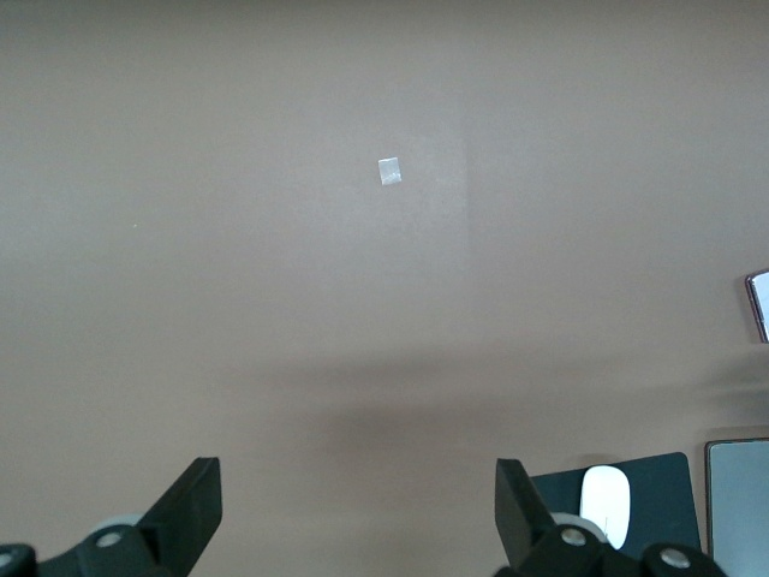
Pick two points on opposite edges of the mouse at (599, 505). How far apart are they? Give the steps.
Physical span ≈ 6.0 cm
Edges: (580, 504), (630, 508)
Apparent span = √((630 − 580)² + (508 − 504)²) = 50 px
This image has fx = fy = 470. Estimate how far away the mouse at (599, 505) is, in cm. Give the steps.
Distance = focal length × physical span ÷ apparent span = 470 × 6.0 ÷ 50 = 56.4 cm
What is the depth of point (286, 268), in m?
0.573
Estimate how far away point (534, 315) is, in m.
0.565
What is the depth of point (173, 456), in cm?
60.9
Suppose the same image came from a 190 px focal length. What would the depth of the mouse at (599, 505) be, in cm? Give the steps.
Distance = focal length × physical span ÷ apparent span = 190 × 6.0 ÷ 50 = 22.8 cm
